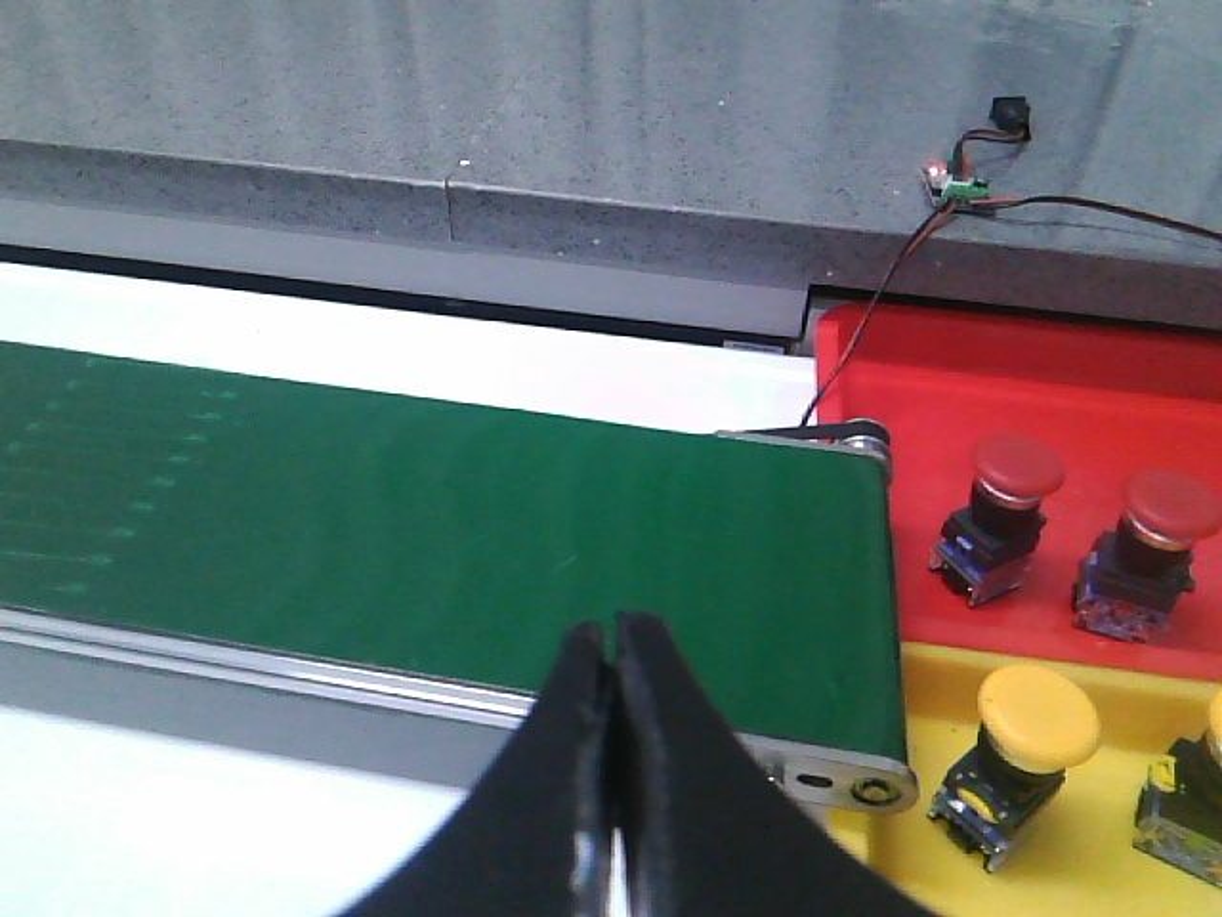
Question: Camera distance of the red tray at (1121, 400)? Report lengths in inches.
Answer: 22.5 in

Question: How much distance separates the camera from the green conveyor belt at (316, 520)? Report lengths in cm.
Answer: 38.2 cm

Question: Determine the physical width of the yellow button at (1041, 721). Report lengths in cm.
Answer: 3.8 cm

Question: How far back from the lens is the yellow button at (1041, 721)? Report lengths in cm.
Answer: 31.3 cm

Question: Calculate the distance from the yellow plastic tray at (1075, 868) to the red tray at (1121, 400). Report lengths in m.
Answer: 0.313 m

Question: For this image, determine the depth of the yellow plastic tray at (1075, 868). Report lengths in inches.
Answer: 14.0 in

